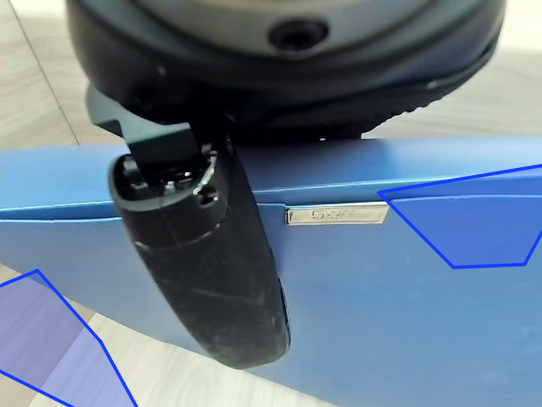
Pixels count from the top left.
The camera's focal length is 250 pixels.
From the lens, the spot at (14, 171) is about 11.1 centimetres away.
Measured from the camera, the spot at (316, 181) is 7.4 centimetres away.
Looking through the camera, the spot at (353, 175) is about 7.3 centimetres away.
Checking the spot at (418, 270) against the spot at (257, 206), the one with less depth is the spot at (257, 206).
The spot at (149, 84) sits 5.2 centimetres from the camera.
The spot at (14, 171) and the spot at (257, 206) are 11.5 centimetres apart.
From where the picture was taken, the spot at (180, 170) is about 6.0 centimetres away.
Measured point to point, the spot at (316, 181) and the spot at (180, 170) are 3.7 centimetres apart.
